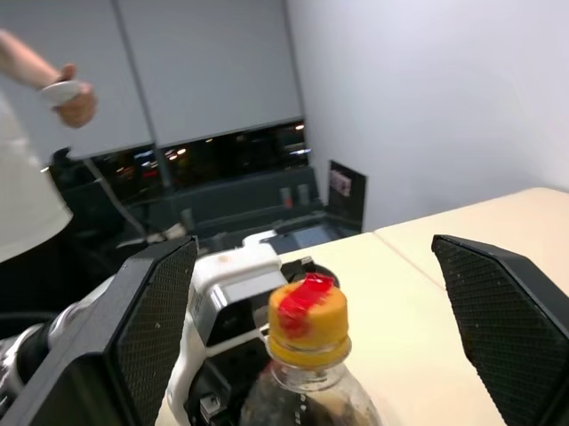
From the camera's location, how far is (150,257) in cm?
7.9

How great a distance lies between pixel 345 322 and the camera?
0.123 m

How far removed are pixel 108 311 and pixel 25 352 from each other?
29.0 cm

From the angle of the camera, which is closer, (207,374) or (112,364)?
(112,364)

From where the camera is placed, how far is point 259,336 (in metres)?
0.184

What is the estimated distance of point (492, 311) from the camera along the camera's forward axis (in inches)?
2.99

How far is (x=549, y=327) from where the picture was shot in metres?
0.061

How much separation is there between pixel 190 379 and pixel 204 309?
0.155ft

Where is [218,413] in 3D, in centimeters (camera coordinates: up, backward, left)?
(-9.6, -16.2, 2.9)

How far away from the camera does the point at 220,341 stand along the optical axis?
0.568ft

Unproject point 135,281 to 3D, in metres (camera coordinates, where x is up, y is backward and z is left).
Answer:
(-0.015, -0.070, 0.029)

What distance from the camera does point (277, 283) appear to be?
0.542ft

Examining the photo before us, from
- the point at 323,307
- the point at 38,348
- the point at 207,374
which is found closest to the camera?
the point at 323,307

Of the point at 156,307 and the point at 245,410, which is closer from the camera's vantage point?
the point at 156,307

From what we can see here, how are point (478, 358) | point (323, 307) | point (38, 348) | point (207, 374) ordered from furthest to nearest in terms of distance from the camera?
point (38, 348)
point (207, 374)
point (323, 307)
point (478, 358)

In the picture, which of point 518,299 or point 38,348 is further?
point 38,348

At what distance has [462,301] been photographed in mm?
89

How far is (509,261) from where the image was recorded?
7.4 centimetres

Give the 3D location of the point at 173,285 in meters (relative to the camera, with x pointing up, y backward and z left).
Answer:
(-0.018, -0.083, 0.025)

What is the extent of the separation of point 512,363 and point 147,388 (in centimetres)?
7.2

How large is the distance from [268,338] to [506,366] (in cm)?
8.0

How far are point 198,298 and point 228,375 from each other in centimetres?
3.9

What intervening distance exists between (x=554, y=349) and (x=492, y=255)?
2.1 cm
